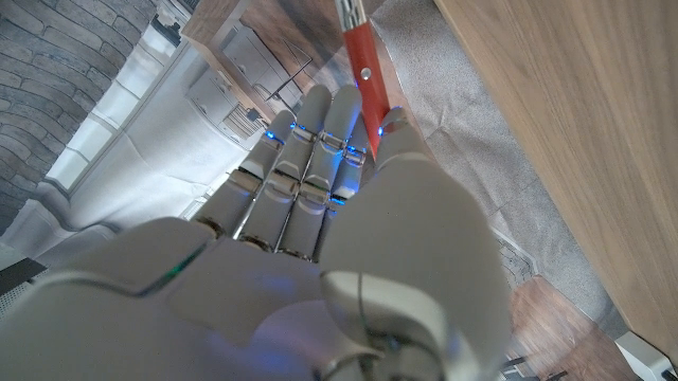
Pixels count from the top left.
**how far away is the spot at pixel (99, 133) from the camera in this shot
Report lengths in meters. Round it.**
0.41 meters

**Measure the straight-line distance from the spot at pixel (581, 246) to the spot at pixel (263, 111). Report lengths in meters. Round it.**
0.70 meters

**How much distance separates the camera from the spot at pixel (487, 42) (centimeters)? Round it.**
34 centimeters

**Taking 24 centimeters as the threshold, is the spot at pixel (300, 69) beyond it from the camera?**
yes

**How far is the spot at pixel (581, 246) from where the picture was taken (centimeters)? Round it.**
51 centimeters

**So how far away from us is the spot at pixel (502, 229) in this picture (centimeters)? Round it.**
53 centimeters

